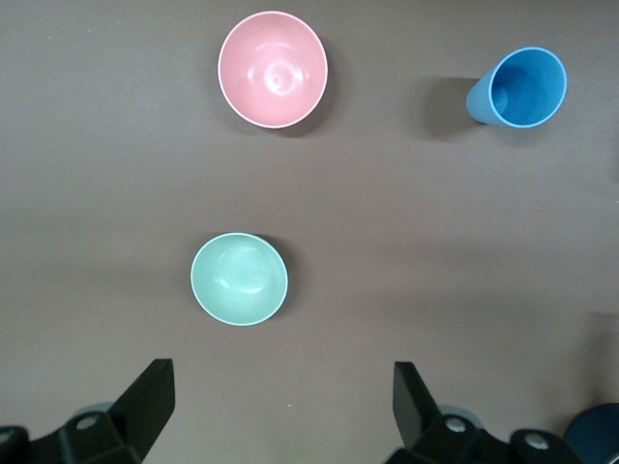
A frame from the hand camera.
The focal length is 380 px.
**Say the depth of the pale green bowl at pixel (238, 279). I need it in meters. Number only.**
0.563

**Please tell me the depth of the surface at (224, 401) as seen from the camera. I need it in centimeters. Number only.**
61.7

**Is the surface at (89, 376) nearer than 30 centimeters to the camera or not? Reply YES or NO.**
NO

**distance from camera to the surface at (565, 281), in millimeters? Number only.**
549

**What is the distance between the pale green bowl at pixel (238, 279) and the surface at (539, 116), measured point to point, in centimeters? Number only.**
44.4

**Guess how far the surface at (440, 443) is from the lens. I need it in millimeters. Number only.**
96

